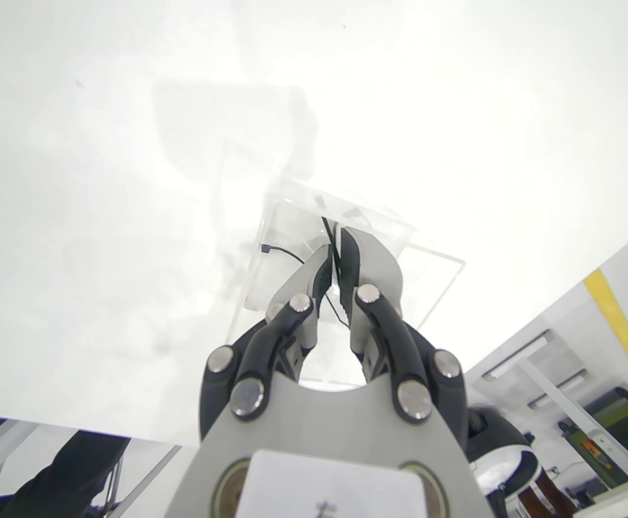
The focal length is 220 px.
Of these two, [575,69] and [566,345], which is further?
[566,345]

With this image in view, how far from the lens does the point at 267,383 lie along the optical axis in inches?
2.37

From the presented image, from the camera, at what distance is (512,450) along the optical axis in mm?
1350

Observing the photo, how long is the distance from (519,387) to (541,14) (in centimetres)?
220.7

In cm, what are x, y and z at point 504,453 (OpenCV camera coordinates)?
(105.3, 129.6, 133.9)

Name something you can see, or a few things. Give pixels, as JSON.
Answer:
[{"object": "zip tie", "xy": [266, 247]}, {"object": "clear plastic holder", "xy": [417, 275]}]

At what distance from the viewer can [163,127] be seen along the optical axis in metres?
0.099

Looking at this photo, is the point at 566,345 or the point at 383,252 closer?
the point at 383,252

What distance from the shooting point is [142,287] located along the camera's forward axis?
0.425 feet

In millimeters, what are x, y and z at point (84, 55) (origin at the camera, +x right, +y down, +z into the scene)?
(-98, -74, 85)

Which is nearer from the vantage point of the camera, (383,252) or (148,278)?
(383,252)

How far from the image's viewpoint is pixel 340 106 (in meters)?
0.106

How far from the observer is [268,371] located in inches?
2.51

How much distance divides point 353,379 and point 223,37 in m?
0.240

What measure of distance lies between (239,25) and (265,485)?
0.145 meters

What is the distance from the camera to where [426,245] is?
0.147m

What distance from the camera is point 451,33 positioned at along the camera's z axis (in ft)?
0.329

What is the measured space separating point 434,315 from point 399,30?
0.589 ft
